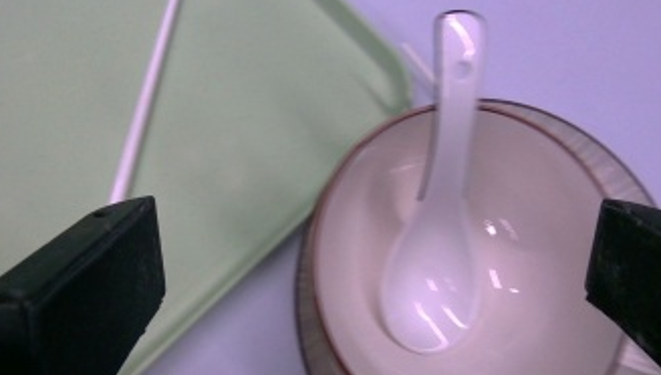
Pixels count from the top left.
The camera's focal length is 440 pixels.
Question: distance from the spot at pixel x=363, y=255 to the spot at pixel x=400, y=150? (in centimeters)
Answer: 4.7 cm

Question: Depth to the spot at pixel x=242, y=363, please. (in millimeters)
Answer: 199 mm

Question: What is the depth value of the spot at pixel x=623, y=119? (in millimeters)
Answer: 247 mm

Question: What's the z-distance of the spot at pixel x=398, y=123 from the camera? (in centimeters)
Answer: 15.6 cm

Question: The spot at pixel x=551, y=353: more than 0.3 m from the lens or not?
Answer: No

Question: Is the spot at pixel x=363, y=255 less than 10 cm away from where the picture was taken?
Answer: No

